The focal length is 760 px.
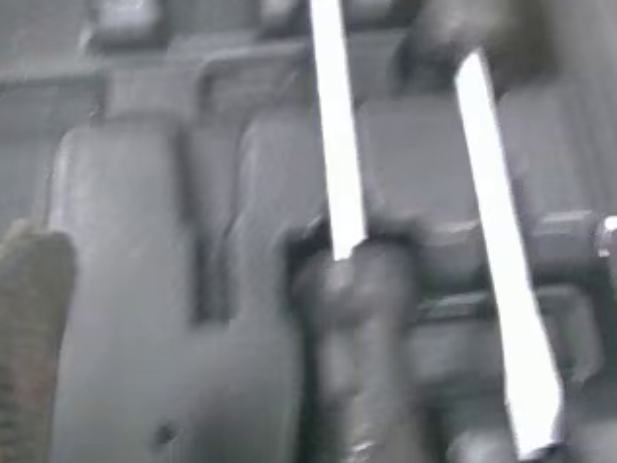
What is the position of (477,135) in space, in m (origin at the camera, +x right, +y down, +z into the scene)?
(0.030, -0.017, 0.134)

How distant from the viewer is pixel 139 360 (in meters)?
0.126

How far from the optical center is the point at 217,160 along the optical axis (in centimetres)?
14.1

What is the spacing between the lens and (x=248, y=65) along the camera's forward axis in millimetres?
156

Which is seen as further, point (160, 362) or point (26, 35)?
point (26, 35)

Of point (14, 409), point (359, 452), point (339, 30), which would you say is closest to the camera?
point (14, 409)

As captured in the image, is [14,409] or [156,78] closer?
[14,409]

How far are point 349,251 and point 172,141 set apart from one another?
0.128 feet

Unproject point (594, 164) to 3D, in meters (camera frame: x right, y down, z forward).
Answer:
(0.049, -0.012, 0.131)

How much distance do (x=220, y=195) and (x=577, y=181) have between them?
62 mm

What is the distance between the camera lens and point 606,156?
0.130 metres

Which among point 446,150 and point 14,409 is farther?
point 446,150

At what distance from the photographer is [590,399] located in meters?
0.121

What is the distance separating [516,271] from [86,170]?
0.077 metres

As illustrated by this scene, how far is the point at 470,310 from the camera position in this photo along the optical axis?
13.1 cm

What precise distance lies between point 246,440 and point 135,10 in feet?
0.289

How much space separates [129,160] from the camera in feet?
0.455

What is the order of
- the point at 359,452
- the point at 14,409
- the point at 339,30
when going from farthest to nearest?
the point at 339,30
the point at 359,452
the point at 14,409

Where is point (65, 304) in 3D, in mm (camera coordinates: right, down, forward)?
(-30, 9, 95)

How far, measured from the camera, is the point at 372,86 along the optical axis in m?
0.146

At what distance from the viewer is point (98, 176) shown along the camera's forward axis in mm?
138
